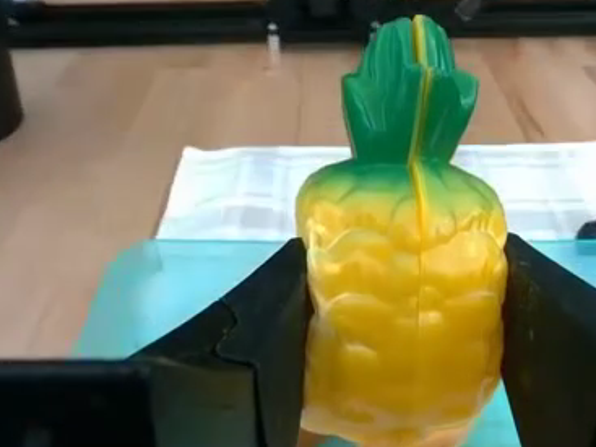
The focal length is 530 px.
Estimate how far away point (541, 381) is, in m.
0.08
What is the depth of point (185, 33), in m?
0.56
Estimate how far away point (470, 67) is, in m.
0.53
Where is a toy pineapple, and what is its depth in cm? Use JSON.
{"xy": [403, 262], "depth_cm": 8.4}
